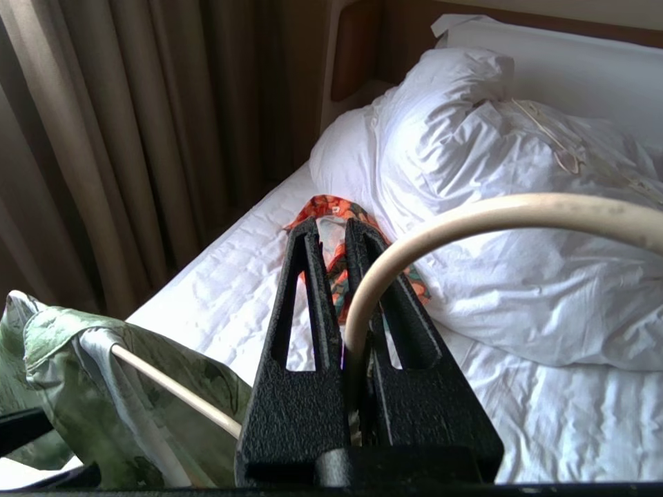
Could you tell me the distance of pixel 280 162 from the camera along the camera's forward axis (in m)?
2.267

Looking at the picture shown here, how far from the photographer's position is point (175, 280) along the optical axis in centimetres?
110.5

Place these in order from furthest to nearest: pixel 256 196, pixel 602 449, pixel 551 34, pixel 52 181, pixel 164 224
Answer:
pixel 256 196 → pixel 164 224 → pixel 52 181 → pixel 551 34 → pixel 602 449

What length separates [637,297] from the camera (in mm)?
908

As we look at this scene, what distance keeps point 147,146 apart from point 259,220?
688 millimetres

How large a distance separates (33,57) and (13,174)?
0.420 metres

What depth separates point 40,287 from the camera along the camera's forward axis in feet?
5.359

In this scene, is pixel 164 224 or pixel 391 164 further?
pixel 164 224

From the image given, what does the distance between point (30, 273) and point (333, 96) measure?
1.296 metres

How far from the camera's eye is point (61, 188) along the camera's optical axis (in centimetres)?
162.5

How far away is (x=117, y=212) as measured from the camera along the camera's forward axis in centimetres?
159.5

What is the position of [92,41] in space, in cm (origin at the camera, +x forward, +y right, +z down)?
(140.1, -78.5, -68.1)

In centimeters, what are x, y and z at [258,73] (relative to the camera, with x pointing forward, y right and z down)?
(204.9, -34.2, -81.4)

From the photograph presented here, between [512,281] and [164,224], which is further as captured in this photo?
[164,224]

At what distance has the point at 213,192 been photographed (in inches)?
78.64

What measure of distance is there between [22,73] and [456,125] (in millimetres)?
1407

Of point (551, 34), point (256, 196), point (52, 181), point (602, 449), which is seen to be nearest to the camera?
point (602, 449)

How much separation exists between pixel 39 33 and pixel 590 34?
1.556 meters

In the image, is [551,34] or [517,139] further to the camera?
[551,34]

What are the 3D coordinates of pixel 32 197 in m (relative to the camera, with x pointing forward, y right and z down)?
(1.545, -1.097, -0.186)

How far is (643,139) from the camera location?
1203 millimetres

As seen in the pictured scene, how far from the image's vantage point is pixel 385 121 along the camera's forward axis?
1.176 metres

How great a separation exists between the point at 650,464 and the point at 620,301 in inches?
11.41
